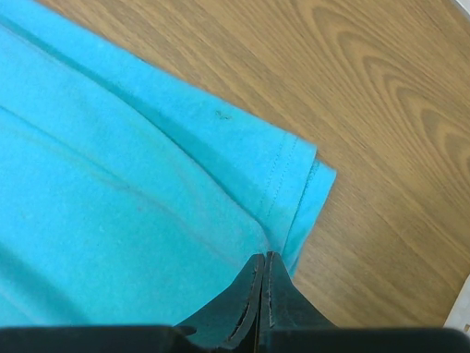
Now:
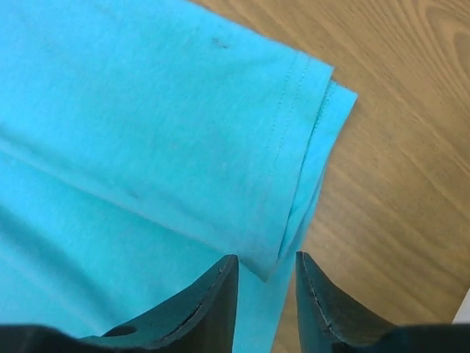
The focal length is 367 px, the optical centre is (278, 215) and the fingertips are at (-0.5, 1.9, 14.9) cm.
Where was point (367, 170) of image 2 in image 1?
[344, 228]
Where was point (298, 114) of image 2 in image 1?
[290, 176]
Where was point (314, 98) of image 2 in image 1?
[304, 164]
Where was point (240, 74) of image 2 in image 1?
[238, 141]
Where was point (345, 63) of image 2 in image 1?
[325, 134]
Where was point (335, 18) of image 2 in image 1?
[316, 96]
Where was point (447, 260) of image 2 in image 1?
[418, 309]
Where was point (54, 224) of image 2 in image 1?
[62, 271]
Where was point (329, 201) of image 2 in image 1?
[309, 255]
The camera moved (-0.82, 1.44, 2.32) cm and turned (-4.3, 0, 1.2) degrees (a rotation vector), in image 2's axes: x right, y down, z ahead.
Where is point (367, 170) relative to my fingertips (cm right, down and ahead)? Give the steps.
Same point in image 1: (344, 228)
Lens distortion: small
Corrected for the turn = (344, 228) rotated by (4.3, 0, -1.2) degrees = (344, 199)
Disparity in y = 199 − 170 = 29 px
Pixels from centre = 199 − 215 = -16 px
Depth = (focal length × move down − pixels from centre × move ahead) / disparity = (367 × 1.44 − (-16) × 2.32) / 29 = (528.48 − (-37.12)) / 29 = 565.6 / 29 = 19.5 cm
Right of the camera = (x − centre x) × depth / focal length = (367 − 278) × 19.5 / 367 = 4.7 cm
Down from the camera = (y − centre y) × depth / focal length = (170 − 215) × 19.5 / 367 = -2.4 cm
Offset = (right, down, depth) − fingertips = (4.7, -2.4, 19.5) − (-0.5, 1.9, 14.9) = (5.2, -4.3, 4.6) cm
Would closing now pinch that exact spot? no
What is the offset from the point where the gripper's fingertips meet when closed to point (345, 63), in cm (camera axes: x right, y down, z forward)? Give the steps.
Same point in image 1: (325, 134)
Lens distortion: small
Corrected for the turn = (325, 134) rotated by (4.3, 0, -1.2) degrees = (324, 104)
Disparity in y = 104 − 63 = 41 px
Pixels from centre = 104 − 215 = -111 px
Depth = (focal length × move down − pixels from centre × move ahead) / disparity = (367 × 1.44 − (-111) × 2.32) / 41 = (528.48 − (-257.52)) / 41 = 786 / 41 = 19.2 cm
Right of the camera = (x − centre x) × depth / focal length = (345 − 278) × 19.2 / 367 = 3.5 cm
Down from the camera = (y − centre y) × depth / focal length = (63 − 215) × 19.2 / 367 = -8.0 cm
Offset = (right, down, depth) − fingertips = (3.5, -8.0, 19.2) − (-0.5, 1.9, 14.9) = (4.0, -9.9, 4.3) cm
Would closing now pinch that exact spot? no
